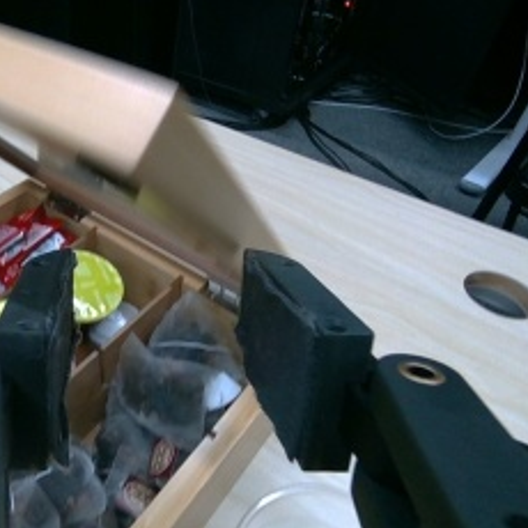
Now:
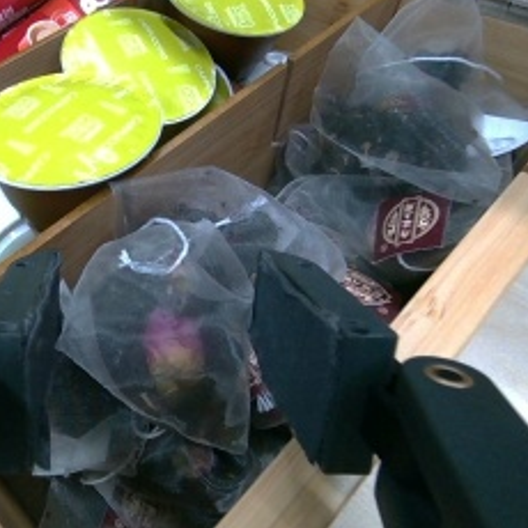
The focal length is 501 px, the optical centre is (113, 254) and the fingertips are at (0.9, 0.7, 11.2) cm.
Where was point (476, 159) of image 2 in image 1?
[200, 415]
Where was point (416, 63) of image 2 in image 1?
[179, 345]
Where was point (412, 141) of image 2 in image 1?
[167, 404]
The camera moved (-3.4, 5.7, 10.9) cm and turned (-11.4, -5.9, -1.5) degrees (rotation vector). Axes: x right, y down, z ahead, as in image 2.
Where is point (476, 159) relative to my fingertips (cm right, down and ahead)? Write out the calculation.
Match in image 1: (200, 415)
Lens distortion: small
With the camera's turn undone = (200, 415) rotated by (11.4, 5.9, 1.5) degrees = (247, 315)
Parallax in x = 247 - 476 = -229 px
Pixels from centre = 247 - 113 = 134 px
Depth = (focal length * move right - pixels from centre * move ahead) / parallax = (501 * (-3.4) - 134 * 10.9) / (-229) = (-1703.4 - 1460.6) / (-229) = -3164 / (-229) = 13.8 cm
Right of the camera = (x - centre x) * depth / focal length = (476 - 113) * 13.8 / 501 = 10.0 cm
Down from the camera = (y - centre y) * depth / focal length = (159 - 254) * 13.8 / 501 = -2.6 cm
Offset = (right, down, depth) - fingertips = (10.0, -2.6, 13.8) - (0.9, 0.7, 11.2) = (9.1, -3.3, 2.6) cm
If I closed now, would that point be between the fingertips? no
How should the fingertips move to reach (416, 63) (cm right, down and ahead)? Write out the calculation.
Match in image 1: (179, 345)
Lens distortion: small
With the camera's turn undone = (179, 345) rotated by (11.4, 5.9, 1.5) degrees = (230, 247)
Parallax in x = 230 - 416 = -186 px
Pixels from centre = 230 - 113 = 117 px
Depth = (focal length * move right - pixels from centre * move ahead) / parallax = (501 * (-3.4) - 117 * 10.9) / (-186) = (-1703.4 - 1275.3) / (-186) = -2978.7 / (-186) = 16.0 cm
Right of the camera ~ 9.8 cm
Down from the camera ~ -6.2 cm
Offset = (right, down, depth) - fingertips = (9.8, -6.2, 16.0) - (0.9, 0.7, 11.2) = (8.9, -6.9, 4.8) cm
If I closed now, would that point be between the fingertips? no
